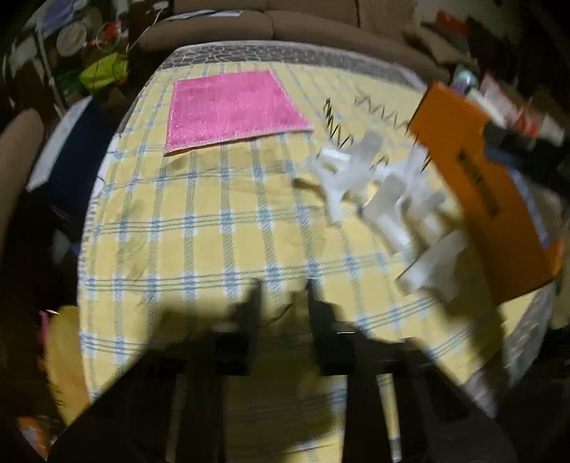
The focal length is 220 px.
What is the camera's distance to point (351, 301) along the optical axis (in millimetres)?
148

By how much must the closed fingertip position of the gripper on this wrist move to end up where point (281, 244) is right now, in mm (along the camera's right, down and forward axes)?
(-1, -24, 30)

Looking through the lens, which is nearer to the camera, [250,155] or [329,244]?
[329,244]

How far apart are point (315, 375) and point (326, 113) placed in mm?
279

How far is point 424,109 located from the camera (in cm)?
23.8

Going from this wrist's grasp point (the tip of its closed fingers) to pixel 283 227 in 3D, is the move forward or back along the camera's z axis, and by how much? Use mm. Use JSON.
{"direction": "forward", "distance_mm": 36}

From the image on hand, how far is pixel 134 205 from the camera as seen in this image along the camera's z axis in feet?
0.508

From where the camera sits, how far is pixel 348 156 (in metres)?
0.189

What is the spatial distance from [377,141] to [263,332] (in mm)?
175

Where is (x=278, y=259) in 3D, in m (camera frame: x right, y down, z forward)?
(-0.004, 0.021, 0.155)

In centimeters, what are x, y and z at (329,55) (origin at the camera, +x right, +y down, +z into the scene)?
(11.4, -43.1, 40.7)

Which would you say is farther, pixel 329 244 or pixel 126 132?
pixel 126 132

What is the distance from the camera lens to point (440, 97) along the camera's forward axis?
20.2 cm

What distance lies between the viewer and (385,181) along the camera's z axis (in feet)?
0.498

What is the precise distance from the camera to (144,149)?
0.603 feet

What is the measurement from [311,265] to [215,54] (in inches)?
17.61

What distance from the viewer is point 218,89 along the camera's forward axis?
24.4 centimetres

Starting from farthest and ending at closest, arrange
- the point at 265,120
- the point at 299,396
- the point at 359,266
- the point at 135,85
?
1. the point at 135,85
2. the point at 265,120
3. the point at 359,266
4. the point at 299,396

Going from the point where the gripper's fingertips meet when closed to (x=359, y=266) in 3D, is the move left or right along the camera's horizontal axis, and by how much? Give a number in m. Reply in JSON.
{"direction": "right", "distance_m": 0.058}

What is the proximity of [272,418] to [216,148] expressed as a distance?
0.741 feet

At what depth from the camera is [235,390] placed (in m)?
0.109

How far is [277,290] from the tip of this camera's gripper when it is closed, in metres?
0.016

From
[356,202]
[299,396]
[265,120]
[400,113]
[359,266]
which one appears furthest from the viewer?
[400,113]

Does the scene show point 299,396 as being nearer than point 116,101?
Yes

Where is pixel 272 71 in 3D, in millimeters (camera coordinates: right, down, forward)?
(-18, -267, 300)

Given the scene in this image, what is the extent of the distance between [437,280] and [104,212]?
29.6 cm

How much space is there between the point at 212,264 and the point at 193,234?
0.092 feet
